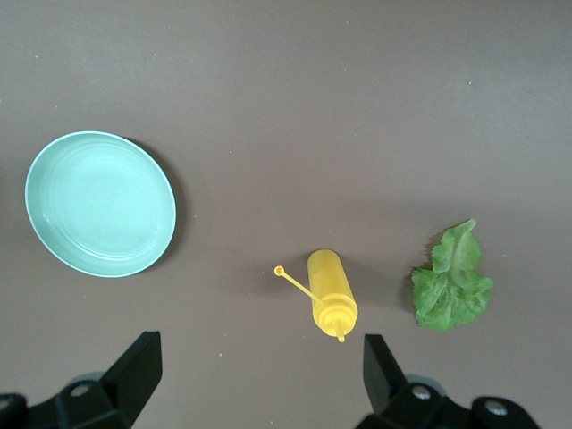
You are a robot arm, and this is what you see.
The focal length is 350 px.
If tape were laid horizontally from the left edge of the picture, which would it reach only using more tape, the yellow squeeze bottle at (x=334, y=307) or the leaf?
the leaf

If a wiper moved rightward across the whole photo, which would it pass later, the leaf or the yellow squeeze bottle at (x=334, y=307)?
the leaf

